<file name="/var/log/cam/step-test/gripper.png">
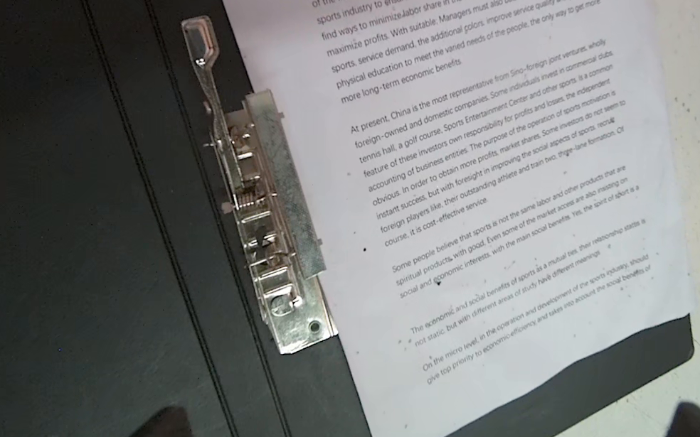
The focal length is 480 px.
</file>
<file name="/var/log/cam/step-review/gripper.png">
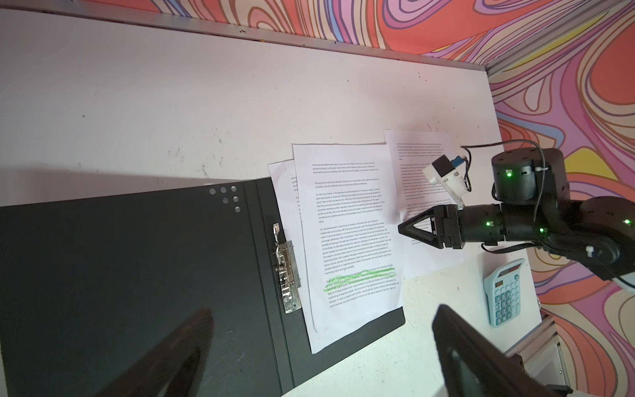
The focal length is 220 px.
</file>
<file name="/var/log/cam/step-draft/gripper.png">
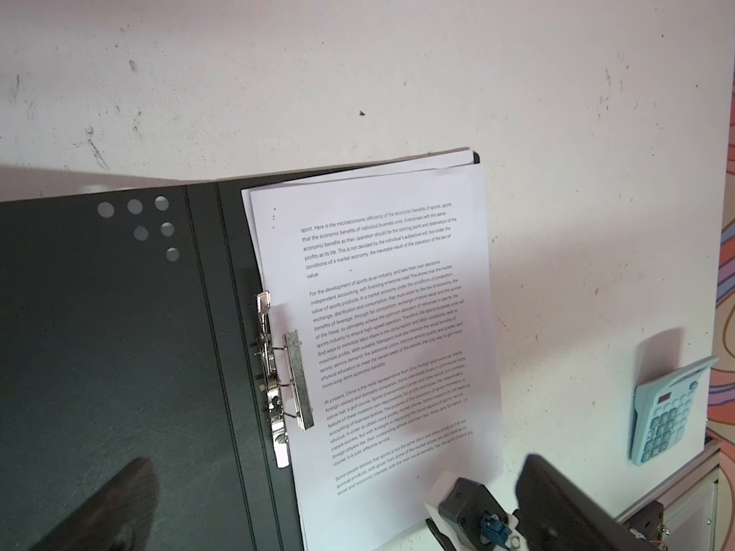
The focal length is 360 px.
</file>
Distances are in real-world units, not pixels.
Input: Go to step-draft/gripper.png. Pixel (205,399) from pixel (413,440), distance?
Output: 7.7 inches
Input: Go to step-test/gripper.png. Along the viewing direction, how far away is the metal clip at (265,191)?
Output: 7.9 inches
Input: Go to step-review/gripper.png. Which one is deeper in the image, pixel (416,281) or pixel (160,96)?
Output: pixel (416,281)
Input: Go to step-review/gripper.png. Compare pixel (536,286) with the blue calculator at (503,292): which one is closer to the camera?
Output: the blue calculator at (503,292)
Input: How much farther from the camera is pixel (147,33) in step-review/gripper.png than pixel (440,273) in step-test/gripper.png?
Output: 3.5 inches
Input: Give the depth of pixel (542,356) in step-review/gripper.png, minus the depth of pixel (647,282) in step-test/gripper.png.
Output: 13.9 inches
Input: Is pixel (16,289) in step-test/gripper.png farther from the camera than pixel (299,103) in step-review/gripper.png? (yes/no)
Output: no
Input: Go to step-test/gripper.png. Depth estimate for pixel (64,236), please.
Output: 7.7 inches
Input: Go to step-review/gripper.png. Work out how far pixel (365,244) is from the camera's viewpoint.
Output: 16.7 inches
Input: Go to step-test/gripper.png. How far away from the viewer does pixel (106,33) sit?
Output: 7.3 inches
